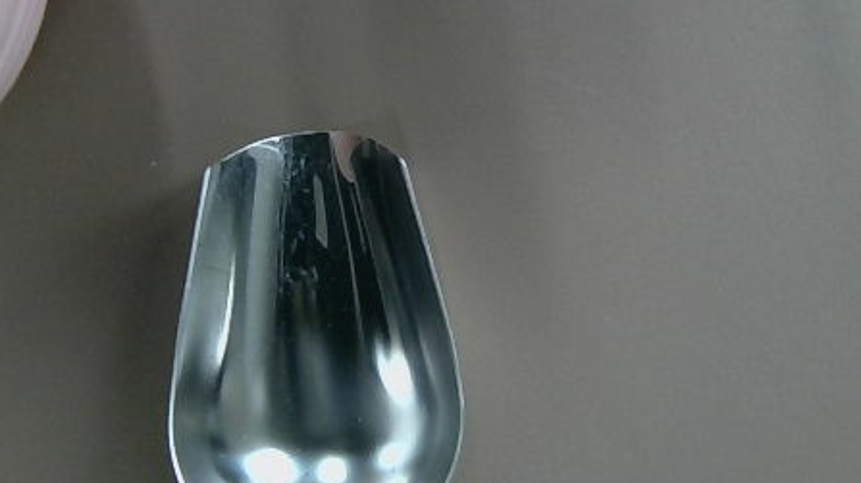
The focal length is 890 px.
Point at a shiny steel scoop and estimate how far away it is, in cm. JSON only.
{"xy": [316, 385], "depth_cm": 30.1}
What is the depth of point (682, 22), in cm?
32.8
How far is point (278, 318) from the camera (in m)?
0.30
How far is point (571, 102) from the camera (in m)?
0.33
